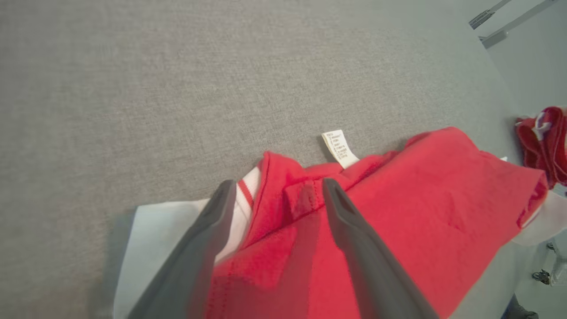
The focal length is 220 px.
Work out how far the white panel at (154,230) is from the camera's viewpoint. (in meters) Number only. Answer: 0.105
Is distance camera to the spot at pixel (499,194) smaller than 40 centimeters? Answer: yes
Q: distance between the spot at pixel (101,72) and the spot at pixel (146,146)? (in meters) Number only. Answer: 0.050
